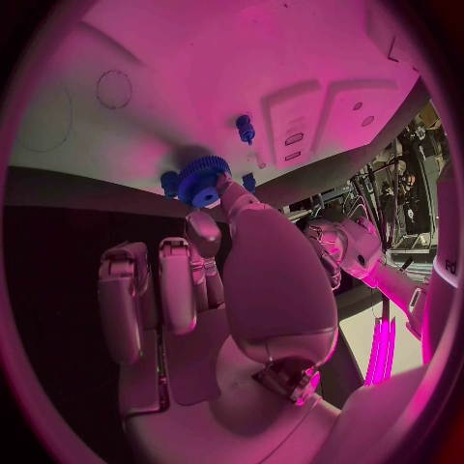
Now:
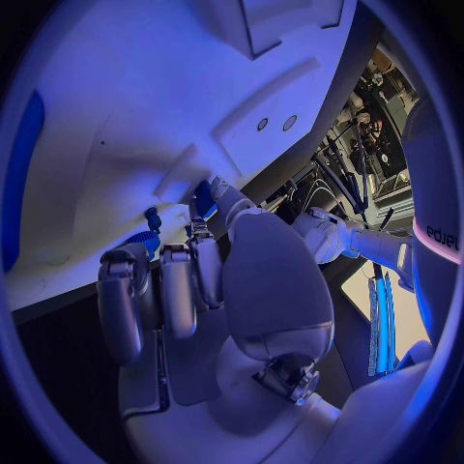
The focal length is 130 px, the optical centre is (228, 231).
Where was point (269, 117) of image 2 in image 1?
[362, 103]
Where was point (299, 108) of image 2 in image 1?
[376, 113]
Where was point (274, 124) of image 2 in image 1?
[360, 112]
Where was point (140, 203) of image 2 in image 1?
[248, 97]
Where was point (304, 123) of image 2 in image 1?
[371, 130]
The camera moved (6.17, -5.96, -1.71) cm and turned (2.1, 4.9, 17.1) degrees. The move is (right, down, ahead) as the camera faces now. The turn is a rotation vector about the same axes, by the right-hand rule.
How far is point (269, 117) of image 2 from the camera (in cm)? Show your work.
Match in image 1: (362, 103)
Lens distortion: too large to triangulate
Depth by eye: about 9.8 cm
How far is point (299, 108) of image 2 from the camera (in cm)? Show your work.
Match in image 1: (376, 113)
Lens distortion: too large to triangulate
Depth by eye: about 10.8 cm
